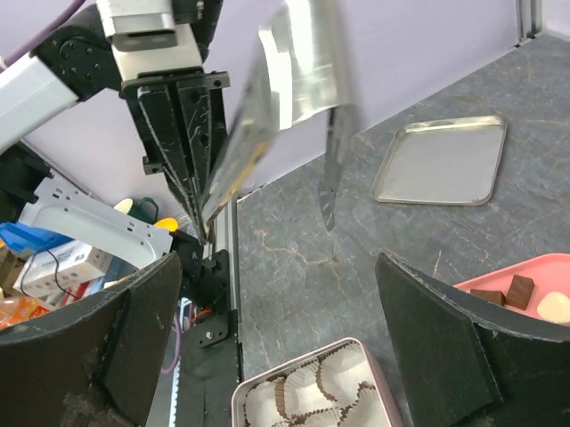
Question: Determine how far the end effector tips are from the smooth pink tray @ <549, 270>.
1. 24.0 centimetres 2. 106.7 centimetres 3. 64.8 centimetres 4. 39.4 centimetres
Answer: 4.

